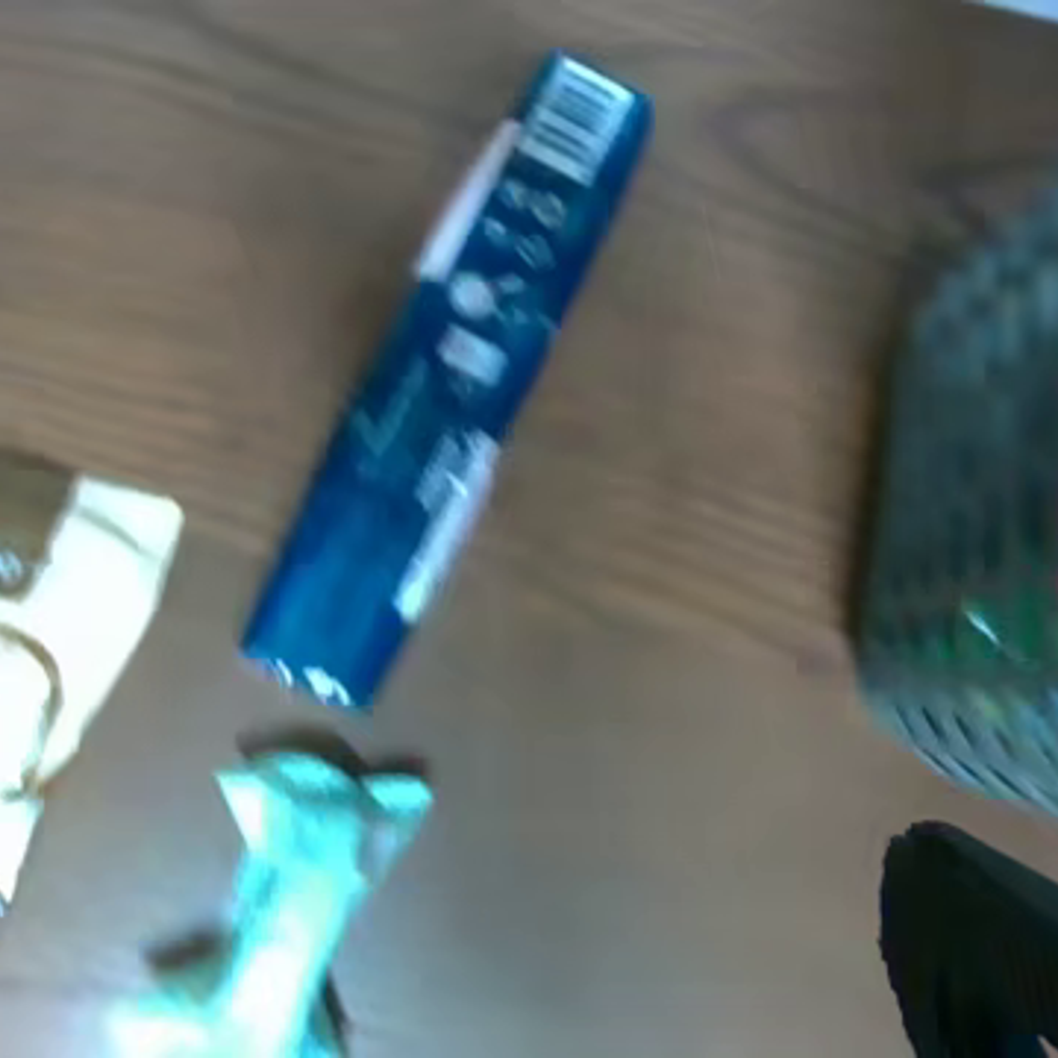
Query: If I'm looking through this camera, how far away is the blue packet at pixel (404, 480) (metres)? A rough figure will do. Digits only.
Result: 0.34
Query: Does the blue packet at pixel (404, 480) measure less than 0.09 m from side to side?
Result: yes
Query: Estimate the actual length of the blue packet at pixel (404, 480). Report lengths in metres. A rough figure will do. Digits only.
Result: 0.26
